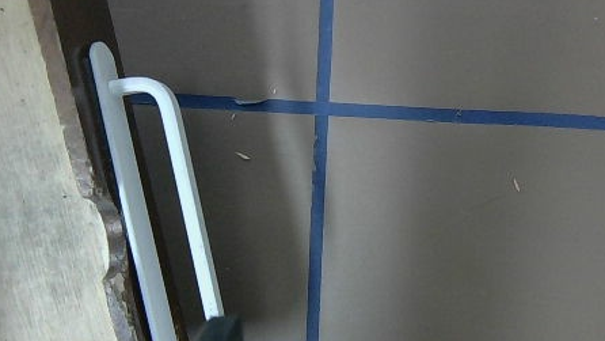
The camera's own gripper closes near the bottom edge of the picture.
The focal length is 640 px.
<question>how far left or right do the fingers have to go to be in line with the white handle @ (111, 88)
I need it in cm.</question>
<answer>15.5 to the left</answer>
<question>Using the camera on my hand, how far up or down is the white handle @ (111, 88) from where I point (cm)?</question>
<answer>4.9 up</answer>
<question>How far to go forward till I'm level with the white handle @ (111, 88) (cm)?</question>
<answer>17.2</answer>
